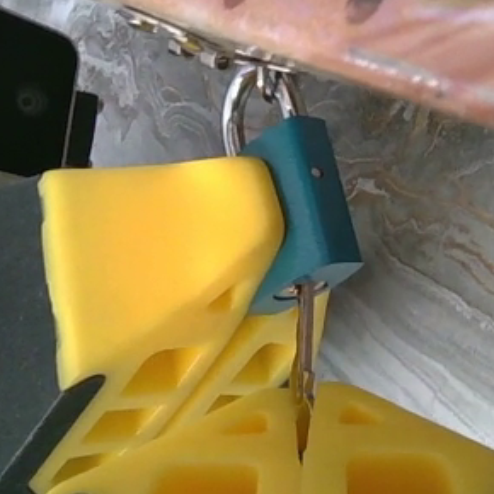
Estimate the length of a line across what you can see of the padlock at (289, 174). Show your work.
Physical size ≈ 3.4 cm
Endpoints: (274, 74), (305, 281)
Size in pixels = √((305 - 274)² + (281 - 74)²) = 209 px
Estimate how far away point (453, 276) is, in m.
0.146
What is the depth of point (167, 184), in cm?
10.3
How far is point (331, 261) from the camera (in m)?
0.095
